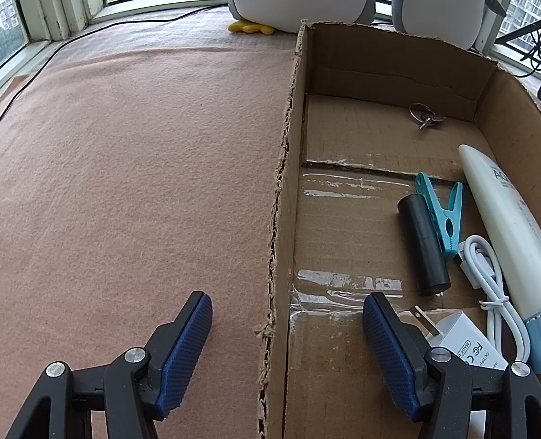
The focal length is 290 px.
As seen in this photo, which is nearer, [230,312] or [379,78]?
[230,312]

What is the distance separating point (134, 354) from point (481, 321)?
0.497 ft

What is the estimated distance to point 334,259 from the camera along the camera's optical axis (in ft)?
0.46

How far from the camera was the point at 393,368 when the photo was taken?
7.8cm

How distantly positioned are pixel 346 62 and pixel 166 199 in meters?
0.16

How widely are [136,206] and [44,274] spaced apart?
7.4cm

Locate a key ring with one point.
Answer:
(424,117)

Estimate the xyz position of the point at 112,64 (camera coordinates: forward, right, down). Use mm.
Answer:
(267, -182, -176)

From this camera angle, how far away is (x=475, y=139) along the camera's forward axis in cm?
19.1

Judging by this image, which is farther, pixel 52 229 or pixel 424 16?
pixel 424 16

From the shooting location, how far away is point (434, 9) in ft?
0.81

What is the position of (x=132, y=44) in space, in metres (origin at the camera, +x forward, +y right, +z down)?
(0.303, -0.183, -0.227)

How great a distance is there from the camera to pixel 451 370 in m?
0.06

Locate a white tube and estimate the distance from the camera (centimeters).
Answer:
(515, 236), 11.5 centimeters

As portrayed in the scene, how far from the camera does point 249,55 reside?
260mm

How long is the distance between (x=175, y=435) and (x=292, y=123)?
0.14 metres

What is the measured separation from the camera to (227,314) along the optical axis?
0.13 meters

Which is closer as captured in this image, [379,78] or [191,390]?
[191,390]

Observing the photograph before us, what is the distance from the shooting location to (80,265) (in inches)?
5.50
